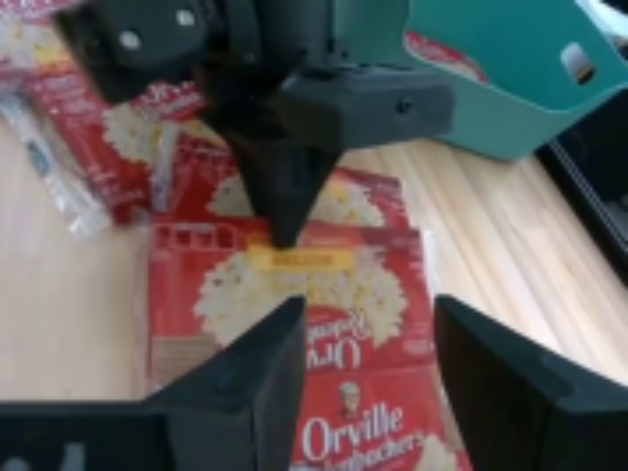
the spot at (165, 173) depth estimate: 25.3 centimetres
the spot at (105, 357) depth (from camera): 19.6 centimetres
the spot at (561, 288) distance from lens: 34.6 centimetres
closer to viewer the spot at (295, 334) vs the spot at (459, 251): The spot at (295, 334)
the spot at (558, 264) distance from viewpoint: 36.3 centimetres
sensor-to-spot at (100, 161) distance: 24.1 centimetres
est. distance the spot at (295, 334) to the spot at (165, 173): 19.5 centimetres
